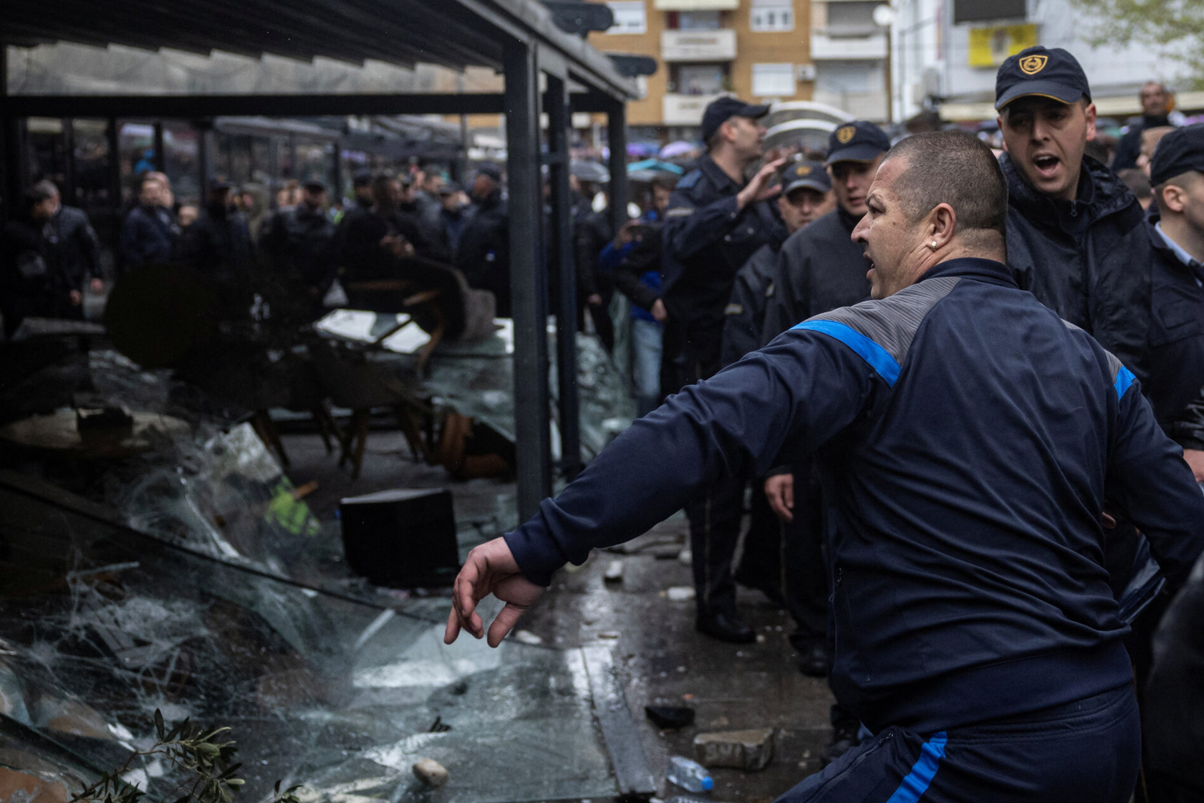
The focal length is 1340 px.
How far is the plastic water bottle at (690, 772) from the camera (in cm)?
434.0
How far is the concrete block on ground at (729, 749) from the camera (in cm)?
450.4
